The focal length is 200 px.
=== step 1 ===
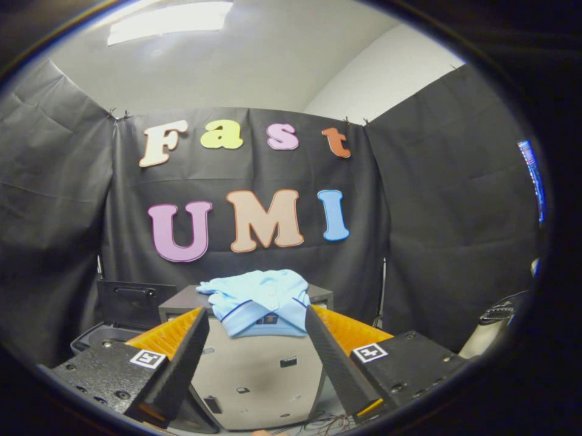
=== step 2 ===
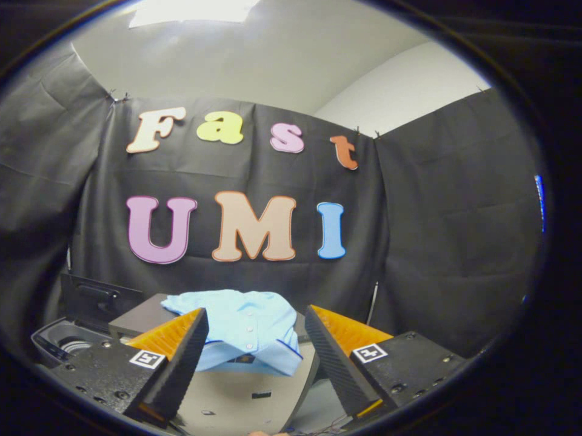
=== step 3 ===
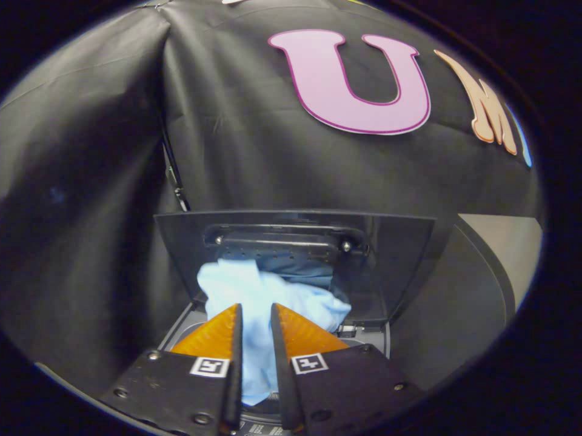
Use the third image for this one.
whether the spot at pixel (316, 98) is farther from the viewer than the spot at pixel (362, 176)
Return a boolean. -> false
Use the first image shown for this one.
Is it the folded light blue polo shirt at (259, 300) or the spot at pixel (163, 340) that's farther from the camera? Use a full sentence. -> Ranking the folded light blue polo shirt at (259, 300) and the spot at pixel (163, 340) by depth, the farther comes out as the folded light blue polo shirt at (259, 300).
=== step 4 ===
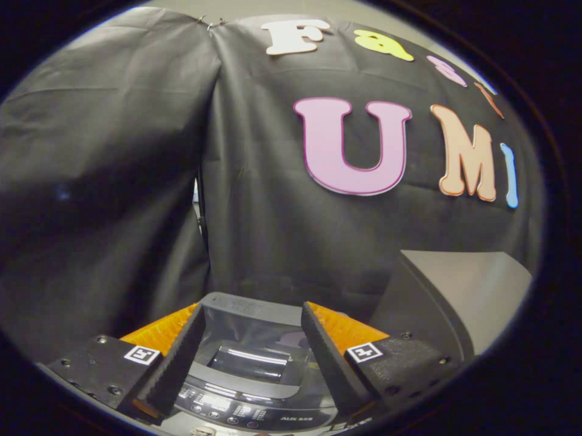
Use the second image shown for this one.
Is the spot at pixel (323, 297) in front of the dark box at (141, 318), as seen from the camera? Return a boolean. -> false
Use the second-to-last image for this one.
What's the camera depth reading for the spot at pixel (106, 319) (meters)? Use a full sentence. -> The camera depth at the spot at pixel (106, 319) is 0.190 metres.
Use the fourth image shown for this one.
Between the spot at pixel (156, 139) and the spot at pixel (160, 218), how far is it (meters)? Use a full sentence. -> The Euclidean distance from the spot at pixel (160, 218) to the spot at pixel (156, 139) measures 0.214 metres.
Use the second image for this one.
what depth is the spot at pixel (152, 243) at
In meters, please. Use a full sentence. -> The image puts the spot at pixel (152, 243) at a depth of 0.614 metres.
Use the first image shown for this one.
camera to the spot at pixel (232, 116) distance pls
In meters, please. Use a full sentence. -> In camera coordinates, the spot at pixel (232, 116) has a depth of 0.937 metres.
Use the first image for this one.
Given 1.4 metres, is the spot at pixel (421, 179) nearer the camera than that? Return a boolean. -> true
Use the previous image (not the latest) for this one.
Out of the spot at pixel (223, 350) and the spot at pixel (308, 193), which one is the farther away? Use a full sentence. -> Between the spot at pixel (223, 350) and the spot at pixel (308, 193), the one lying at greater depth is the spot at pixel (308, 193).
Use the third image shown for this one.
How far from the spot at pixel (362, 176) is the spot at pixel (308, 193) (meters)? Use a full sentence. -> The vector from the spot at pixel (308, 193) to the spot at pixel (362, 176) has a length of 0.118 metres.
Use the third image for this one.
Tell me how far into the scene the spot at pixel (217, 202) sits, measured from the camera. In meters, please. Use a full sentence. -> The spot at pixel (217, 202) lies at roughly 0.417 metres from the camera.
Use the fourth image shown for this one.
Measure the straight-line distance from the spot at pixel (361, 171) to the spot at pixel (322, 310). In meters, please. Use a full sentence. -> The 3D distance between the spot at pixel (361, 171) and the spot at pixel (322, 310) comes to 0.432 metres.
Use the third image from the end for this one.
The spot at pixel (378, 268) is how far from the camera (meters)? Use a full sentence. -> Relative to the camera, the spot at pixel (378, 268) sits at a depth of 0.998 metres.
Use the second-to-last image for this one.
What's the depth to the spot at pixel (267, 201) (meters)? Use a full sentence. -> The spot at pixel (267, 201) lies at roughly 0.426 metres from the camera.
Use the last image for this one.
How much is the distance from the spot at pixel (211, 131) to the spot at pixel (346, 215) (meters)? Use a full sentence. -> The real-world distance between the spot at pixel (211, 131) and the spot at pixel (346, 215) is approximately 0.449 metres.
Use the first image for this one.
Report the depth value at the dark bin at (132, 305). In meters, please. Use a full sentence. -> Measured from the camera, the dark bin at (132, 305) is 0.454 metres away.
